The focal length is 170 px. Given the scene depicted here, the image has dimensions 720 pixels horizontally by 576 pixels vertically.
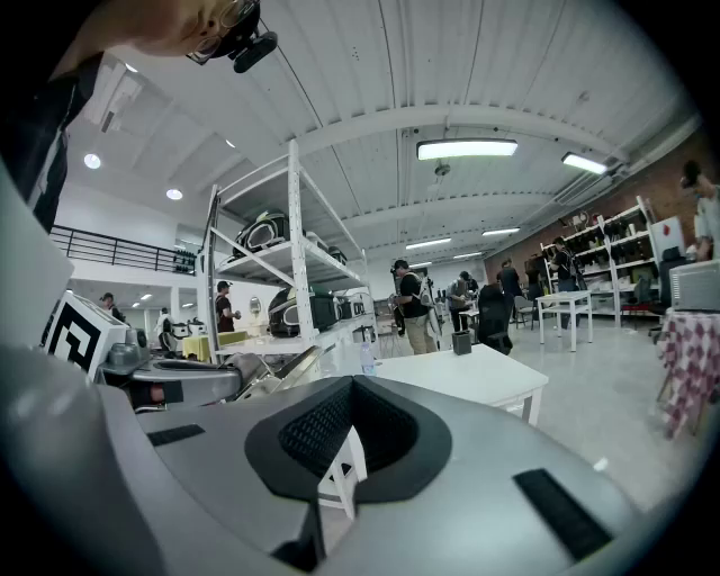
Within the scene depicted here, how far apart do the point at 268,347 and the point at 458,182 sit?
330.7 centimetres

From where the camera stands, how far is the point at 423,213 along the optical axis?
9.626 feet

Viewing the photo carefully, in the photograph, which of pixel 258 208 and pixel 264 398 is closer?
pixel 264 398

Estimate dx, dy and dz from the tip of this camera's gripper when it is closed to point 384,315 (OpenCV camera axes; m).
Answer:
(0.881, 0.747, 5.212)

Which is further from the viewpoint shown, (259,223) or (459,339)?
(459,339)

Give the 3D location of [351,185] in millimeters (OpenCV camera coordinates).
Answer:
(-72, -1503, 2197)

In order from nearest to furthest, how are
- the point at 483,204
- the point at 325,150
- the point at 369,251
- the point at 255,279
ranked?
1. the point at 255,279
2. the point at 325,150
3. the point at 483,204
4. the point at 369,251

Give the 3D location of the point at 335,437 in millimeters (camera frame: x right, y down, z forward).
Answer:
(-12, 83, 78)

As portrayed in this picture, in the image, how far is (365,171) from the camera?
195.7 centimetres

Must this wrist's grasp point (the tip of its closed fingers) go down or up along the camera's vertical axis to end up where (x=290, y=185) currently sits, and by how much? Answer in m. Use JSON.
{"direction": "up", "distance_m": 0.505}

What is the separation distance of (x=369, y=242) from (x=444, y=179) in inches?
102.29

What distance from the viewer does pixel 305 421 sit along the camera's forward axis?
0.204 feet

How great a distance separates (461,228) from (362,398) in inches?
211.70

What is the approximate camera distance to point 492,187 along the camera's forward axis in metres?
2.349

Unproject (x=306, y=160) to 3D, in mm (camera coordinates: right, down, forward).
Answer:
(-565, -1473, 1608)

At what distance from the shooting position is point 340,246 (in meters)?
1.897

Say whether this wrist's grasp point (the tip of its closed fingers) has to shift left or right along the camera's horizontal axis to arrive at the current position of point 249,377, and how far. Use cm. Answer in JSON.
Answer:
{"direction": "left", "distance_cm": 10.1}

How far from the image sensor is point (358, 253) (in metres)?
2.222

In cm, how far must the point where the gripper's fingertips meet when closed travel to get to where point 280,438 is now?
6.2

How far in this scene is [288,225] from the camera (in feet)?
2.556

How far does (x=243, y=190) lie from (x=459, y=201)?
11.446 ft

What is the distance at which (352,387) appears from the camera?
0.099 m

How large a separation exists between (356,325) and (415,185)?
2380 mm

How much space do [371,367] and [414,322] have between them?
1.718 metres

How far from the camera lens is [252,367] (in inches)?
5.86

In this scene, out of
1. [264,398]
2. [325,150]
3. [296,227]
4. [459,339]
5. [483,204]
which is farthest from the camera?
[483,204]

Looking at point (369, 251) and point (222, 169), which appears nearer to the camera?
point (222, 169)
